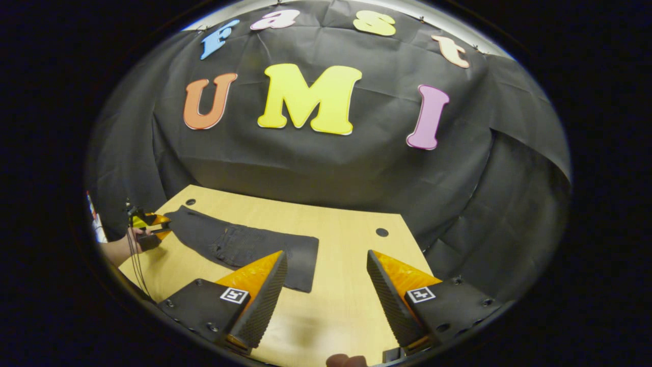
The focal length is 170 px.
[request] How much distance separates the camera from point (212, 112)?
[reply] 0.522 metres
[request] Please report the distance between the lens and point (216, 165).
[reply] 0.635 metres
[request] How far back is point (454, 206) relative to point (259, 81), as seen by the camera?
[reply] 0.234 metres
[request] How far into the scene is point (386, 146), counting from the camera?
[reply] 0.586 metres
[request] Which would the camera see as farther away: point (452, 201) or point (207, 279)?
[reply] point (452, 201)
